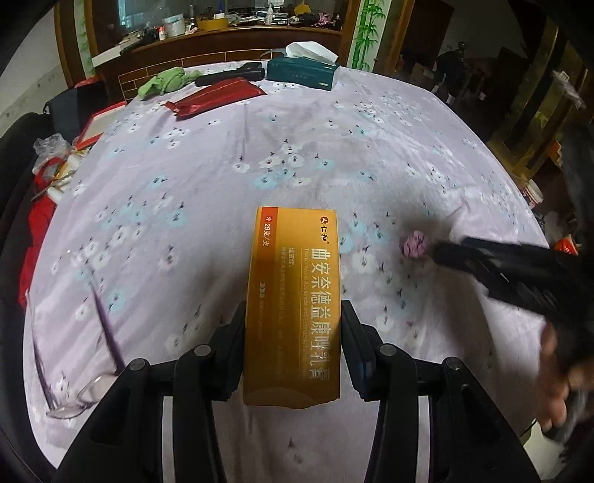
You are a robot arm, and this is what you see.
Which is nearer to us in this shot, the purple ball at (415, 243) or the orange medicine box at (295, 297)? the orange medicine box
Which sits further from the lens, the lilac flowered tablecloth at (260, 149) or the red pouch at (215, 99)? the red pouch
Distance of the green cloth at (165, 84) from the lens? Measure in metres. 0.337 metres
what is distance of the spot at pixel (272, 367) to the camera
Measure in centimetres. 9.1 centimetres
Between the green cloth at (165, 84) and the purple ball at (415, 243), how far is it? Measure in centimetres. 54.3 centimetres
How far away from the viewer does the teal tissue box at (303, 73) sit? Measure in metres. 0.370 metres
